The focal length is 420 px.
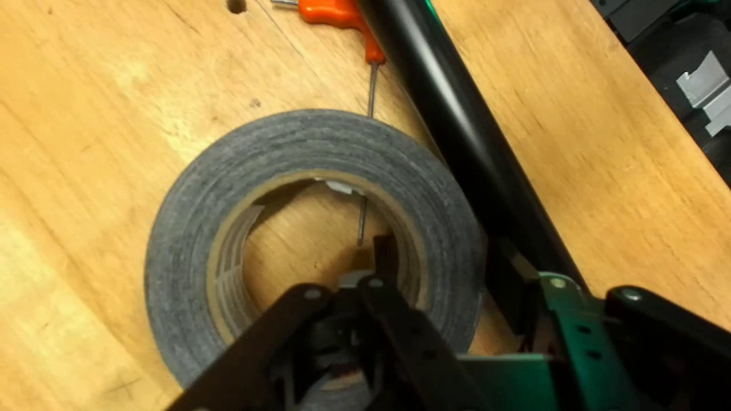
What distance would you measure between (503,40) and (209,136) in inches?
6.29

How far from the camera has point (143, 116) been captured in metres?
0.20

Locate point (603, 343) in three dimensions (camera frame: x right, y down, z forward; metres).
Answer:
(0.052, 0.030, 0.092)

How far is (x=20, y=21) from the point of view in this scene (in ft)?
0.64

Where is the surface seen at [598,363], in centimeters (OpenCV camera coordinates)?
(4.7, 3.2, 8.6)

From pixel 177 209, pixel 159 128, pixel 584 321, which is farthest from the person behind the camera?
pixel 159 128

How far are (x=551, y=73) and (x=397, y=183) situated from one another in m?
0.12

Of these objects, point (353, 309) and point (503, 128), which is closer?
point (353, 309)

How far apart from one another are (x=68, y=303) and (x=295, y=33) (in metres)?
0.17

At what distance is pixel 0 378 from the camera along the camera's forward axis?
19.1 centimetres

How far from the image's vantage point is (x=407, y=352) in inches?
3.48

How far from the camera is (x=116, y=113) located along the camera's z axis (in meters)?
0.20

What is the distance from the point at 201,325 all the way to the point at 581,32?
0.24m

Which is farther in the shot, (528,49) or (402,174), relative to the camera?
(528,49)

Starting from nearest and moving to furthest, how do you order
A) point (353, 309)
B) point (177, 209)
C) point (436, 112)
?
1. point (353, 309)
2. point (177, 209)
3. point (436, 112)

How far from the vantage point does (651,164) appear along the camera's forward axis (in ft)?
0.76

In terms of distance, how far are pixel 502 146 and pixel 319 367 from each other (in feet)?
0.39

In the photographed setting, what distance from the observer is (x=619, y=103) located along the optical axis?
230 millimetres

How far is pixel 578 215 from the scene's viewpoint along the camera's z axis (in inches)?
8.92

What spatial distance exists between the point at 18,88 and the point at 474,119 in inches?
8.16

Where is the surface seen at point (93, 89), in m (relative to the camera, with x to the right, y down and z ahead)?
(-0.129, -0.055, 0.197)

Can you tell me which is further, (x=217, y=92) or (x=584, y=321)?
(x=217, y=92)

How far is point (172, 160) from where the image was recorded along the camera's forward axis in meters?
0.20
